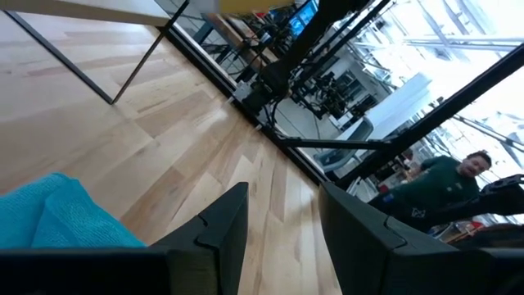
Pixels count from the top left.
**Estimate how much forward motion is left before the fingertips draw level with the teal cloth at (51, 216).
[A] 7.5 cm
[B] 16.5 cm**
A

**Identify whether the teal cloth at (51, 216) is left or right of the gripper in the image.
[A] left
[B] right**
A

